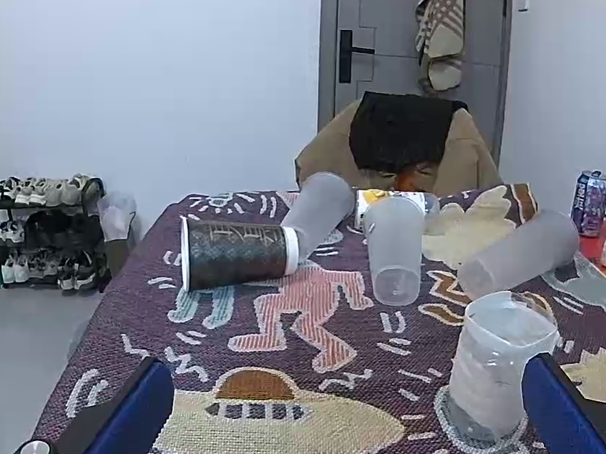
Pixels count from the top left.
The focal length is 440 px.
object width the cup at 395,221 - 65 mm
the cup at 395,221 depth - 563 mm
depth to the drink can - 705 mm
